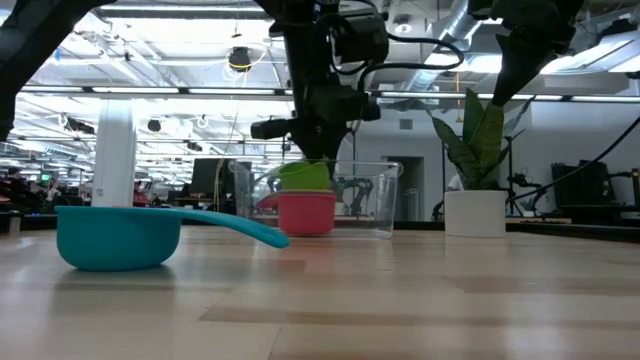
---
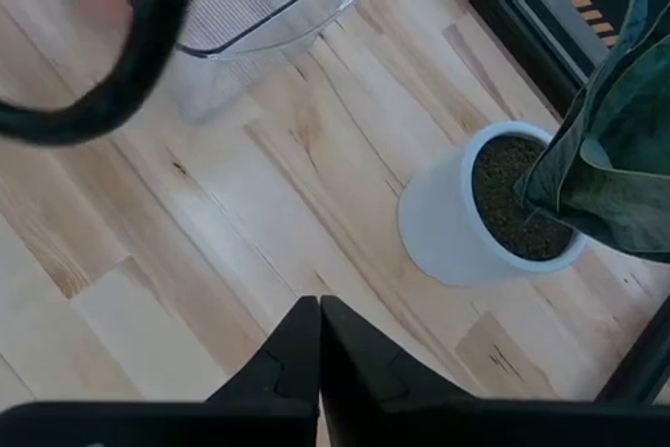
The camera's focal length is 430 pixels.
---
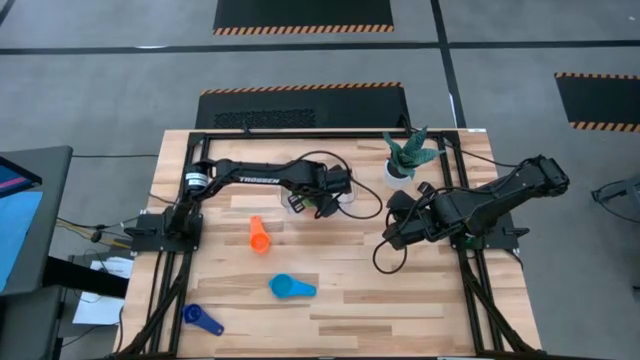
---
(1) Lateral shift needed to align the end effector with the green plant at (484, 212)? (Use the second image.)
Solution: 11.0 centimeters to the right to line up with the green plant at (484, 212).
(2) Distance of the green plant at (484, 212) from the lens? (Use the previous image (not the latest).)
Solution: The green plant at (484, 212) sits about 25.1 centimeters away.
